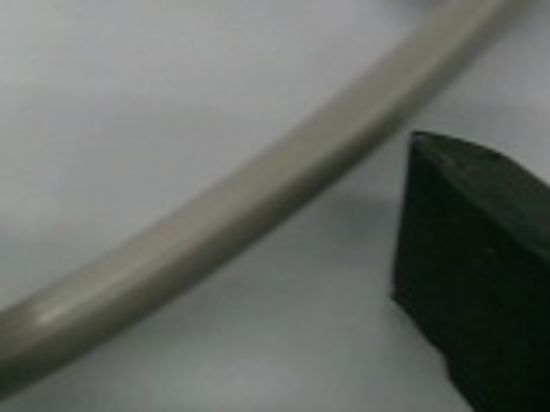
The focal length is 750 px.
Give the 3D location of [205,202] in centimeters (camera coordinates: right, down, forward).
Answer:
(-0.8, 0.0, 8.8)

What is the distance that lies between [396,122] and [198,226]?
28 mm

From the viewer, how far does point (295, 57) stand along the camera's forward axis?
122 millimetres

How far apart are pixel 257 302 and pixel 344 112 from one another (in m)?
0.033

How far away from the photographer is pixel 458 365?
0.282ft

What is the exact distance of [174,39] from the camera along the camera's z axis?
0.122 m

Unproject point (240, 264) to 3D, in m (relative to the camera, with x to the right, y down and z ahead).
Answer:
(-0.005, 0.009, 0.114)

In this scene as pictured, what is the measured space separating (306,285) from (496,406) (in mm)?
38

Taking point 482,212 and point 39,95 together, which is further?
point 39,95

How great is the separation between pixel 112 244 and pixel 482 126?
2.30 inches

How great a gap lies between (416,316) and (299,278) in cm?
1.9

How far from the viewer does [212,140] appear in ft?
0.387

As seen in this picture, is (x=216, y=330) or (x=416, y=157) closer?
(x=416, y=157)

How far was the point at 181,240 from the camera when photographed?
0.281 ft

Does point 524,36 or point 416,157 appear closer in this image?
point 416,157

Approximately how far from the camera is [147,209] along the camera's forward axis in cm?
11.5

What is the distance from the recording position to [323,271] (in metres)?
0.114

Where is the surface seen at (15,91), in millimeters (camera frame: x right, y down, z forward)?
(-43, -19, 118)

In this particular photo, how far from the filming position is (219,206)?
88 mm

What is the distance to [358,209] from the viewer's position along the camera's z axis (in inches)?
4.59
